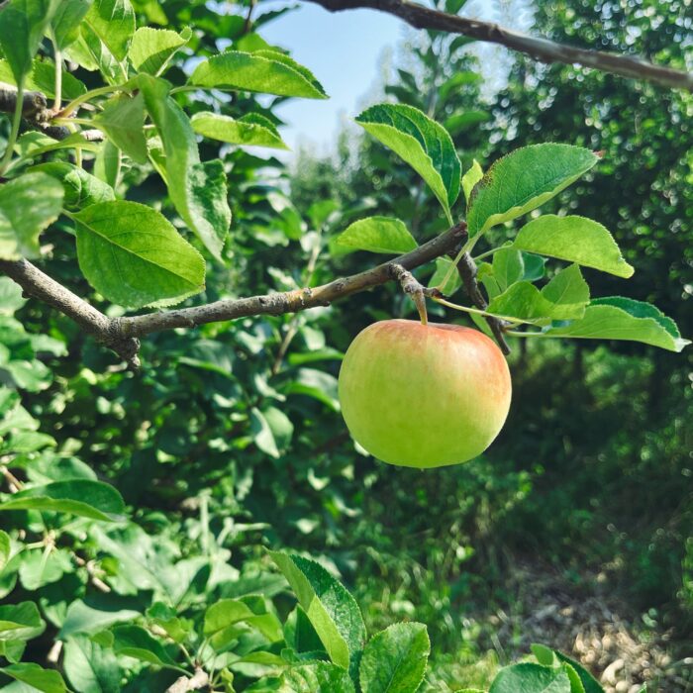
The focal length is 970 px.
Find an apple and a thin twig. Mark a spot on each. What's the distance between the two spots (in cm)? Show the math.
Apple: pixel (424, 393), depth ≈ 43.9 cm
Thin twig: pixel (479, 297), depth ≈ 44.1 cm
Offset across the image ≈ 5.0 cm
Depth offset = 44.1 − 43.9 = 0.2 cm
Total distance = √(offset across the image² + depth offset²) = √(5.0² + 0.2²) = 5.0 cm
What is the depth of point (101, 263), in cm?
36.4
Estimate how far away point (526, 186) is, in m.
0.39
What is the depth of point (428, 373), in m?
0.44
